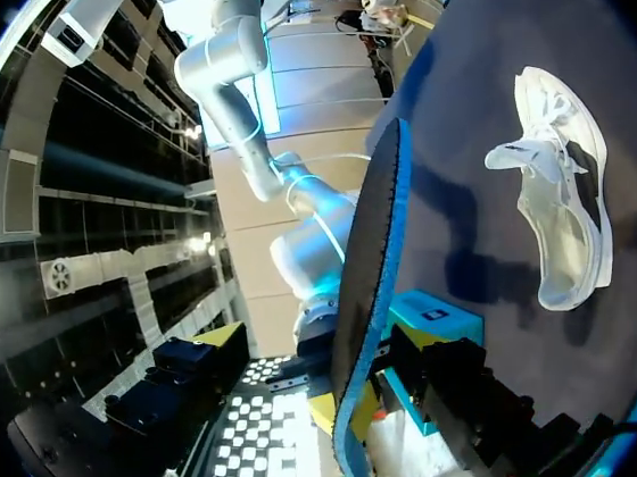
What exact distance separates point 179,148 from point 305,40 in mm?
4760

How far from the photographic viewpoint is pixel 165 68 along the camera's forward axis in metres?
3.841

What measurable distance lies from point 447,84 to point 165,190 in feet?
19.233

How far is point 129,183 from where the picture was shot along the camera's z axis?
12.070 ft

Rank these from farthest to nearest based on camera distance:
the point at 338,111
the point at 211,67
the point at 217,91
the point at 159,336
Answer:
the point at 159,336 → the point at 338,111 → the point at 217,91 → the point at 211,67

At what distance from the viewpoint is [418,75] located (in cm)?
47.2

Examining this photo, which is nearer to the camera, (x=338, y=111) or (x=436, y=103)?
(x=436, y=103)

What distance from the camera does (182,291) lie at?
17.257 feet

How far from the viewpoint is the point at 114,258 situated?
310.9 cm

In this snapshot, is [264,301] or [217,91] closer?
[217,91]

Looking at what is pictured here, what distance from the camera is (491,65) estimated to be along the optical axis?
23.8 cm

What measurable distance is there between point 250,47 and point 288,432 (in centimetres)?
688.7

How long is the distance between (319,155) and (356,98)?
30.81 inches

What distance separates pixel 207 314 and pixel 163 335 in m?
1.793

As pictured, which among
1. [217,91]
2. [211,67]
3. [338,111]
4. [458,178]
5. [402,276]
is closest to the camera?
[211,67]

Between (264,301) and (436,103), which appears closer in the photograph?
(436,103)

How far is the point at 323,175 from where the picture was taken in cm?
221.7

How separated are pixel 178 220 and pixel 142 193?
1325mm

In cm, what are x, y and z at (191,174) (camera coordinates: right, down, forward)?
(-347.7, -174.9, 577.4)

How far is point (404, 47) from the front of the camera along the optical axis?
1.559 meters

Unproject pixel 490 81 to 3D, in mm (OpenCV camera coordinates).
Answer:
(290, -264, 259)

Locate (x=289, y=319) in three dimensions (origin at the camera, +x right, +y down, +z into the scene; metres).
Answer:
(-0.325, 0.911, 2.577)

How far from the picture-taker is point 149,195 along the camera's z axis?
4434 mm
